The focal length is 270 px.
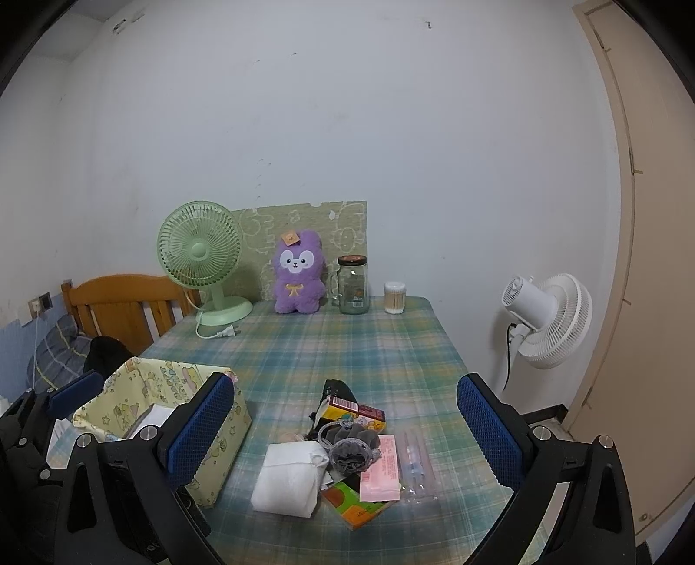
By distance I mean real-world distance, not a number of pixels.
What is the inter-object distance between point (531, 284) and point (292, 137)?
77.0 centimetres

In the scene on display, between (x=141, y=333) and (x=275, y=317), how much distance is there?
67.6cm

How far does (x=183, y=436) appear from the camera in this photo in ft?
0.216

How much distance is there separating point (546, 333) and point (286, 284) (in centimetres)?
72.5

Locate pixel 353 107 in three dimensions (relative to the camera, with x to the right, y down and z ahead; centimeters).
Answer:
(2.3, -52.9, 60.2)

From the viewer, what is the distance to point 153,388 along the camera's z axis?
1.061ft

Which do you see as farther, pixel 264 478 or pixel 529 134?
pixel 529 134

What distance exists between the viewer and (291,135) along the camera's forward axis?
2.085ft

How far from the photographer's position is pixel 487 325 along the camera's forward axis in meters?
0.822

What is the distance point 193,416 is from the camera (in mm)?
76

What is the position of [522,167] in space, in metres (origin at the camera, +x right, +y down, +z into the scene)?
(0.555, -0.414, 0.630)

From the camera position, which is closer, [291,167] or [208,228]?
[208,228]

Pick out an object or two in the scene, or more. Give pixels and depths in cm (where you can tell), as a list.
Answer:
- orange-and-green carton (353, 499): 21.4 cm
- small colourful printed box (353, 413): 28.6 cm
- grey mesh bath puff (352, 446)
- white fan (546, 320): 58.5 cm
- pink flat packet (381, 470): 23.7 cm

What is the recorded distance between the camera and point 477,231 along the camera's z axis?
715 millimetres

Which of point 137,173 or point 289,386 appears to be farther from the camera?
point 137,173

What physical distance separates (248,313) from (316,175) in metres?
0.427

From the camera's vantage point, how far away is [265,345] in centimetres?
55.6

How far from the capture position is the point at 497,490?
21.2 centimetres
